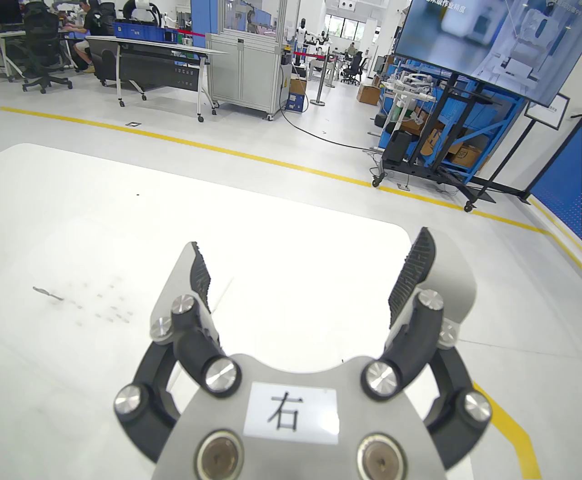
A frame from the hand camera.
Q1. Order point (358,104) and point (259,28) by distance to the camera: which is closest?
A1. point (259,28)

Q2. Order point (306,356) and point (73,95) by distance to the camera: which is closest?
A2. point (306,356)

Q3. Order point (82,417) and point (343,107) by distance to the camera: which is closest?
A3. point (82,417)

Q4. Distance, point (343,107) to point (82,417)? Report lengths in feet. Leave out the unit.
A4. 16.8

Q5. If I'm looking through this camera, how far away is point (78,85)? Report lengths in feet. Leave out the unit.
A5. 10.2

